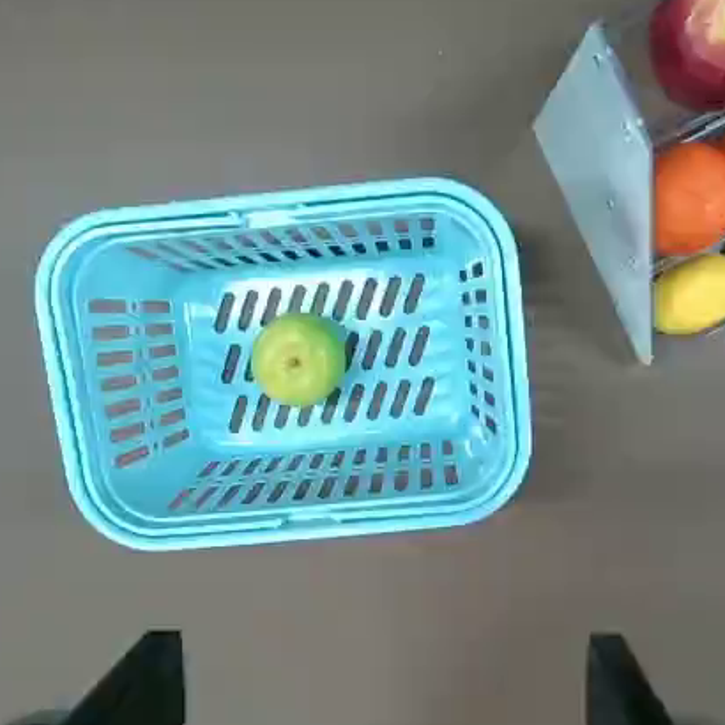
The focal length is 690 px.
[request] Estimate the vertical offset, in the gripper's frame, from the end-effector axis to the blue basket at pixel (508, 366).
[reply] In the tool frame, the vertical correction needed to align with the blue basket at pixel (508, 366) is 4.8cm up.
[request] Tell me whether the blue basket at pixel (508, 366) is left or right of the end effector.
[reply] With respect to the fingers, the blue basket at pixel (508, 366) is located on the right.
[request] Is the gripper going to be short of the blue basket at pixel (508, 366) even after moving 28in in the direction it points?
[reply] no
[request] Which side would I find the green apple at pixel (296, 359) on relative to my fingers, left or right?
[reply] Relative to the gripper, the green apple at pixel (296, 359) is on the left.
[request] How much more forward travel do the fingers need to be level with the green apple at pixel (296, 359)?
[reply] Along the gripper's pointing direction, the green apple at pixel (296, 359) lies ahead of the fingertips by 42.3cm.
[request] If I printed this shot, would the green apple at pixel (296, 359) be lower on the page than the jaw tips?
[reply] No.
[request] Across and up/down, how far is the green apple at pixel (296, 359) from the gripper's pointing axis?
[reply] In the gripper's own frame, pointing the fingers straight at the green apple at pixel (296, 359) calls for a shift of 10.7cm left and 4.9cm up.
